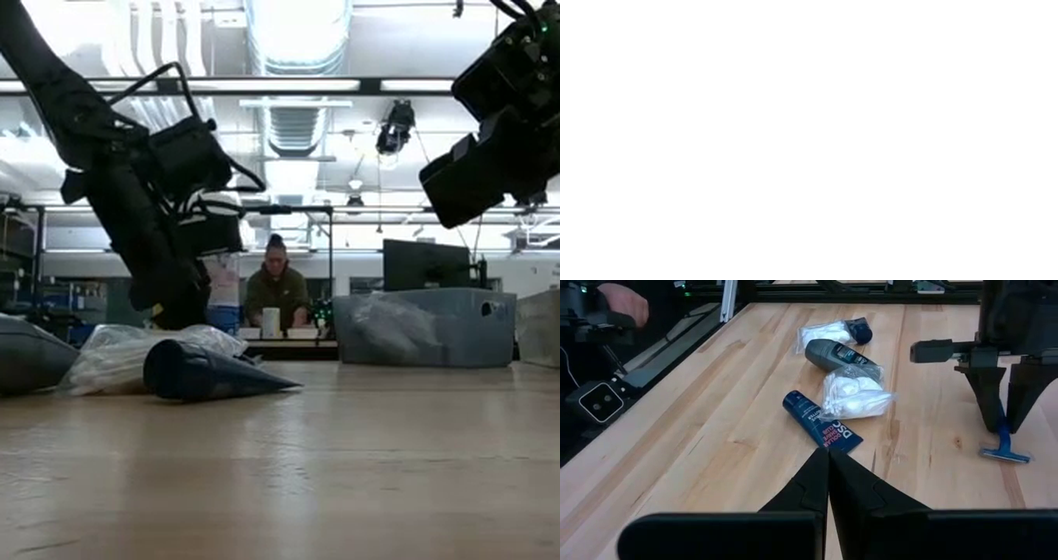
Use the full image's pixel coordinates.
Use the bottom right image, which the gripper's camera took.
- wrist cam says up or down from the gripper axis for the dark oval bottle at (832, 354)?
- Judging by the wrist camera, the tool tip reaches alignment with the dark oval bottle at (832, 354) by moving up.
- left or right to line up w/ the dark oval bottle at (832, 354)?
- To line up with the dark oval bottle at (832, 354), the gripper must shift right.
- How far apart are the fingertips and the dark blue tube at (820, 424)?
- The distance from the fingertips to the dark blue tube at (820, 424) is 0.18 m.
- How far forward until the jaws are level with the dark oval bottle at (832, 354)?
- The gripper's remaining advance to be level with the dark oval bottle at (832, 354) is 0.27 m.
